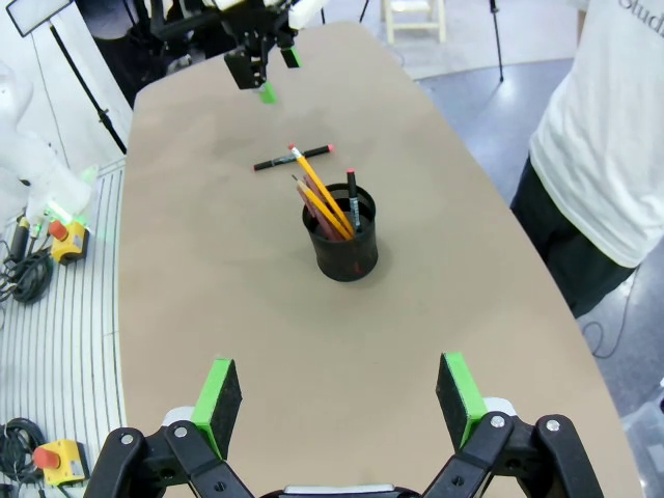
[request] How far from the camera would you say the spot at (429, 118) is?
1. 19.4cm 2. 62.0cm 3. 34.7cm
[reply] 2. 62.0cm
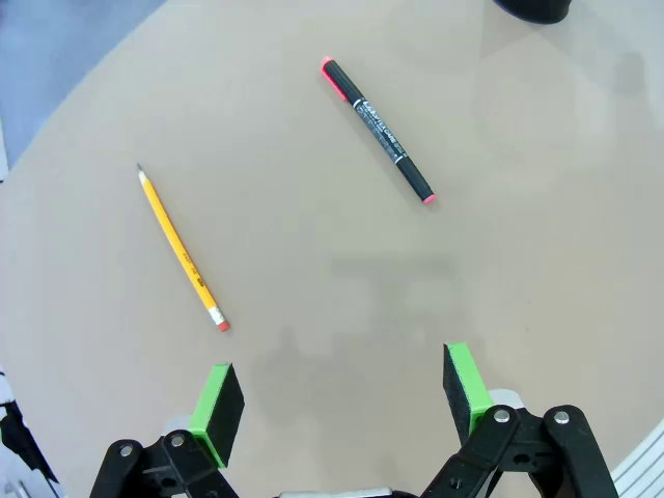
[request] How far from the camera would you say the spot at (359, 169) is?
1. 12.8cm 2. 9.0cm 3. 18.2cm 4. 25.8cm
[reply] 4. 25.8cm
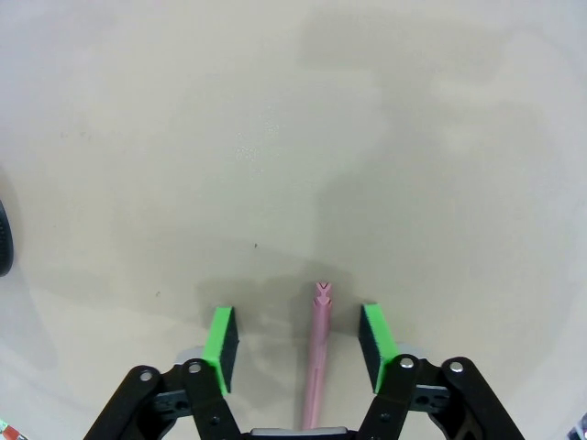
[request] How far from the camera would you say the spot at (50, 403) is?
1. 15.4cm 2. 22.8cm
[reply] 2. 22.8cm
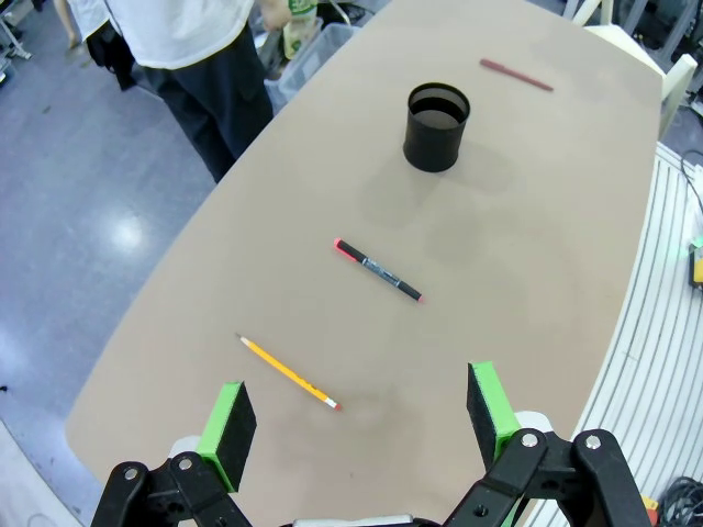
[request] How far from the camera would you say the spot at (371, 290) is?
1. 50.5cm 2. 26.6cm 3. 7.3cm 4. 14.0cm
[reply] 1. 50.5cm
